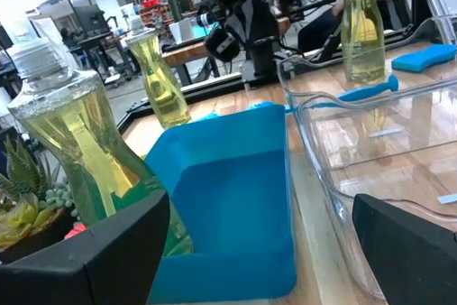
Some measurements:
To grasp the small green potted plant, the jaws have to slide left.
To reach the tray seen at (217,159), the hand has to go left.
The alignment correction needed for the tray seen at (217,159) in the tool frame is 5 centimetres left and 11 centimetres down.
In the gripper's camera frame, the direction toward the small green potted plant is down.
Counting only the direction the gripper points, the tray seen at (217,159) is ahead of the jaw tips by 34 centimetres.
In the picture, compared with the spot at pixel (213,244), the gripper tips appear higher.
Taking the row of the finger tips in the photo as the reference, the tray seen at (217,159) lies above it.
